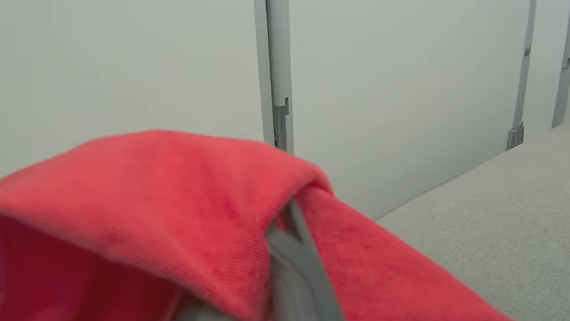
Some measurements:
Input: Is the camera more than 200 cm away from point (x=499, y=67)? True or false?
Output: False.
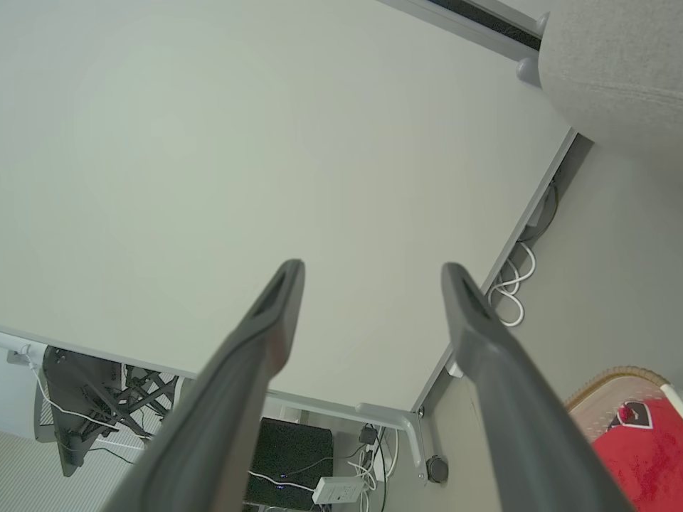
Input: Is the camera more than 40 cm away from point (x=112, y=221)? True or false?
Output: True.
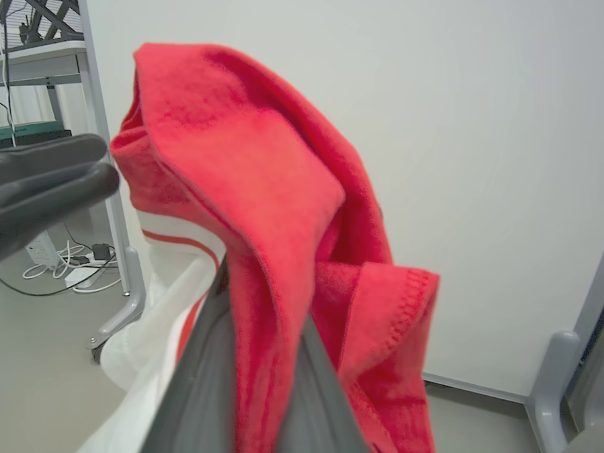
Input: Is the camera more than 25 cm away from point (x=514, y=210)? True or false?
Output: True.
